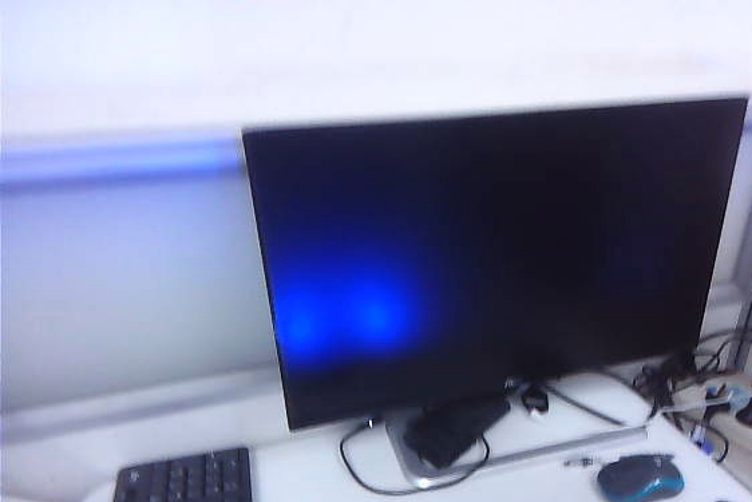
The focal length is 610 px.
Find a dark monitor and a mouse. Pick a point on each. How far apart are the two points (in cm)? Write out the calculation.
Dark monitor: pixel (450, 257), depth ~ 63.2 cm
Mouse: pixel (634, 481), depth ~ 68.6 cm
Offset in the image plane ~ 32.3 cm
Depth offset = 68.6 - 63.2 = 5.4 cm
Total distance = sqrt(offset in the image plane**2 + depth offset**2) = sqrt(32.3**2 + 5.4**2) = 32.7 cm
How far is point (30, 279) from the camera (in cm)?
60.9
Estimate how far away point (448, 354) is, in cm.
69.1
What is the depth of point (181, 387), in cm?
71.6
